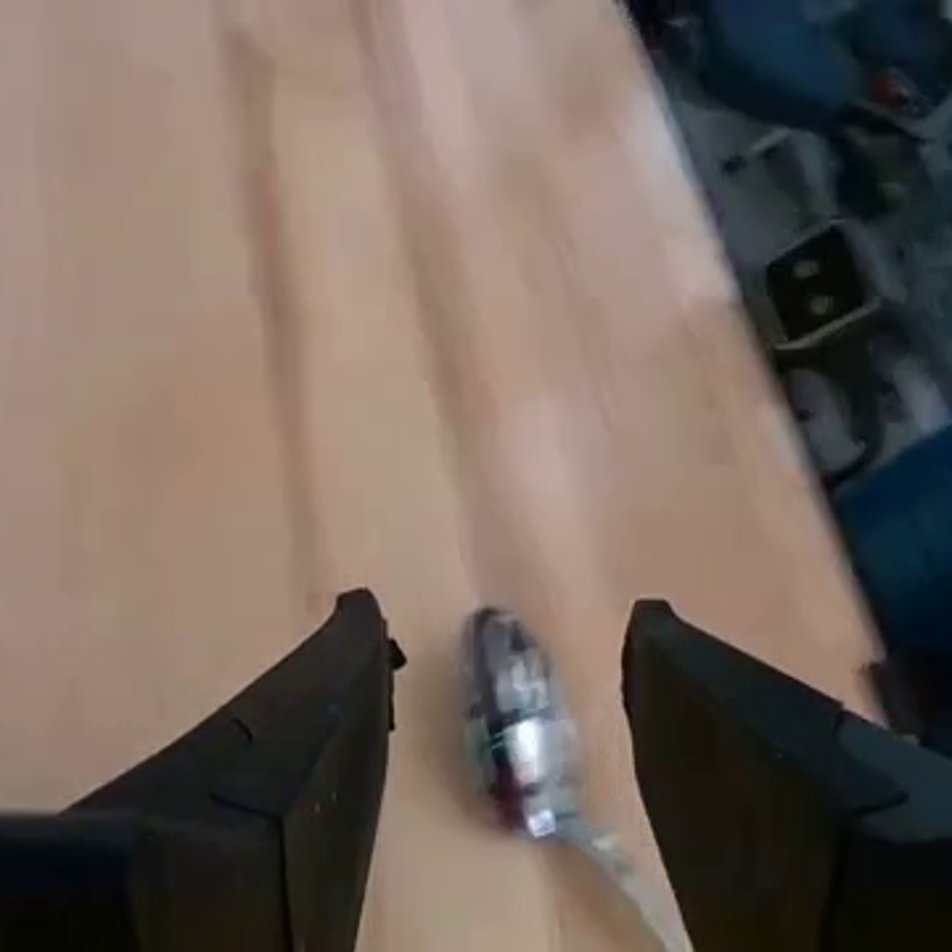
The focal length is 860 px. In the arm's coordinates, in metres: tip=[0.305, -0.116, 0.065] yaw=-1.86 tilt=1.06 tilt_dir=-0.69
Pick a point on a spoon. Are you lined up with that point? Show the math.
Spoon: pixel (511, 736)
Where the gripper would land if it went straight down: (268, 763)
Error right in the picture ≈ 0.052 m
Error up in the picture ≈ 0.012 m
Picture right, in the arm's axes = (cos(yaw), sin(yaw)) = (cos(-1.86), sin(-1.86)) = (-0.285, -0.958)
Picture up, in the arm's axes = (-sin(yaw), cos(yaw)) = (0.958, -0.285)
Move = error right × picture right + error up × picture up = 0.052 × (-0.285, -0.958) + 0.012 × (0.958, -0.285) = (-0.003, -0.053) m
New position = tip + move = (0.305, -0.116) + (-0.003, -0.053) = (0.302, -0.169) m
Distance to move = √((-0.003)² + (-0.053)²) = 0.053 m
Lined up (within 0.02 m)? 0.053 ≥ 0.02, so no
